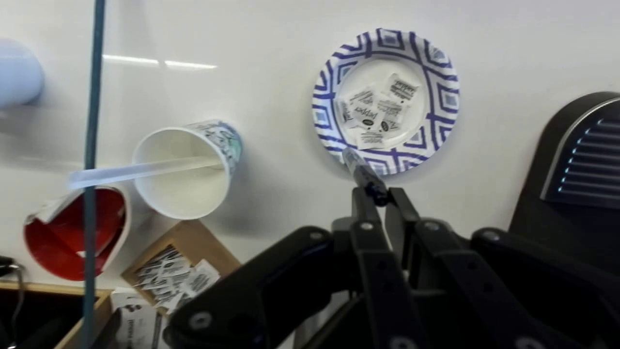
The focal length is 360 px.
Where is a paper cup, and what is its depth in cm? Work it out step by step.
Pixel: (20, 68)
Edges: (21, 44), (21, 103)
Apparent span = 103 - 44 = 59 px
True span ≈ 6.8 cm
Depth = focal length × true span / apparent span = 360 × 6.8 / 59 = 41.5 cm
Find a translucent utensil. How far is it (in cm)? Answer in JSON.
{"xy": [85, 178], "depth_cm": 28.5}
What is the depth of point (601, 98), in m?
0.352
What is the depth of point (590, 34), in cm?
36.1
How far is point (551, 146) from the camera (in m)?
0.370
